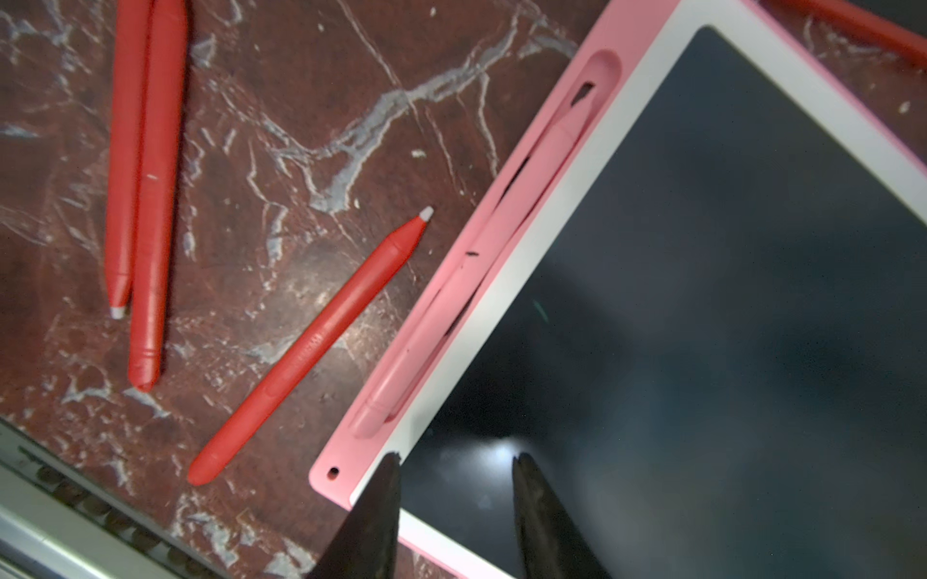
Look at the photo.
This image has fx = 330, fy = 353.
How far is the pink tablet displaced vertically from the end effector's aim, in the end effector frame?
Up by 32mm.

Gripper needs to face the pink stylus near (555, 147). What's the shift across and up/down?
Right by 28mm / up by 79mm.

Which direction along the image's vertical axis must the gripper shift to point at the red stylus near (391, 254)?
Up.

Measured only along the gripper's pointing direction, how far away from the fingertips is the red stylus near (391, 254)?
29mm.

